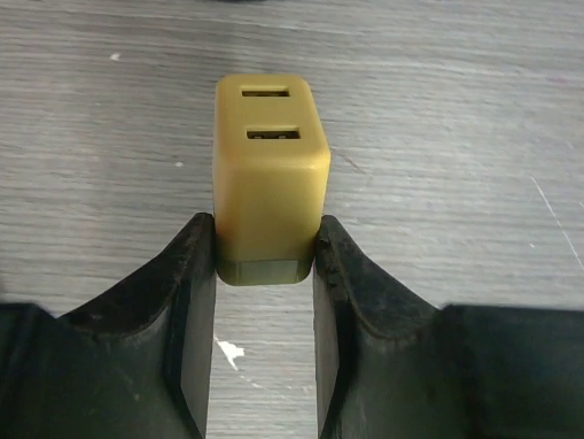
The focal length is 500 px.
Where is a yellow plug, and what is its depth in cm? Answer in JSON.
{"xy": [271, 160], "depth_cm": 10.8}
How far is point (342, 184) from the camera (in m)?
0.194
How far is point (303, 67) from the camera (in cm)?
18.3
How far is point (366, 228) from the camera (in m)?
0.199
